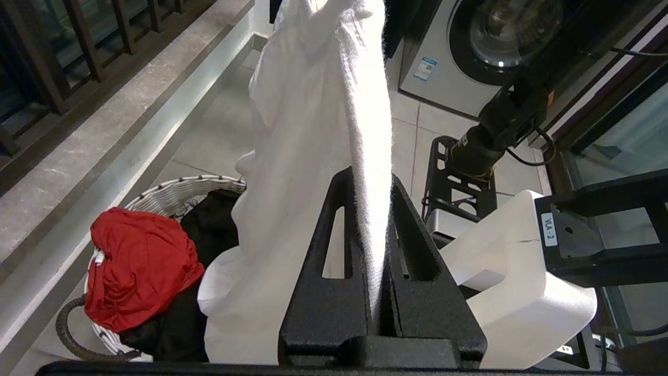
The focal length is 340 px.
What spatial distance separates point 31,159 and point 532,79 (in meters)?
0.94

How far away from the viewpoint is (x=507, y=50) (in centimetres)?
144.0

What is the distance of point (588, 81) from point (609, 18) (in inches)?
47.93

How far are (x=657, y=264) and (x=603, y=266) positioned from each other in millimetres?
35

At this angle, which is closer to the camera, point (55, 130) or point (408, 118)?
point (55, 130)

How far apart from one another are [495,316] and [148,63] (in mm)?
1040

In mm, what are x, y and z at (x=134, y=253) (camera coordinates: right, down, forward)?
(-324, 100, 550)

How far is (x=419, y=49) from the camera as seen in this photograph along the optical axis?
1.42 metres

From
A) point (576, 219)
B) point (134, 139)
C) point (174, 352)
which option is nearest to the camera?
point (576, 219)

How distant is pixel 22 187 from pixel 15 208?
0.05 metres

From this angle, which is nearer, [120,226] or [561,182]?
[120,226]

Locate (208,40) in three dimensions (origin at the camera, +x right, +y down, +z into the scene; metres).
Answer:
(-0.406, -0.493, 1.096)

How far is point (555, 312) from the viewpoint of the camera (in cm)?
32.6

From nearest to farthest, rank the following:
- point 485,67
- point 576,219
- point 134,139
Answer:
point 576,219
point 134,139
point 485,67

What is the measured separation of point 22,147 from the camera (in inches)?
26.02

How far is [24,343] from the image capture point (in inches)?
27.32

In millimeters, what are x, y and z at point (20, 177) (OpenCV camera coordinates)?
(-621, -30, 667)

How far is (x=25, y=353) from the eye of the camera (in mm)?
703

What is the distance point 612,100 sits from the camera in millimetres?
1307

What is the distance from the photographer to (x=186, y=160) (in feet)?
3.57

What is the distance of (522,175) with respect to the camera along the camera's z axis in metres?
1.52

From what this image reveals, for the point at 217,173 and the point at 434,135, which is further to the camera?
the point at 434,135

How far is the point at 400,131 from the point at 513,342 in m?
1.17
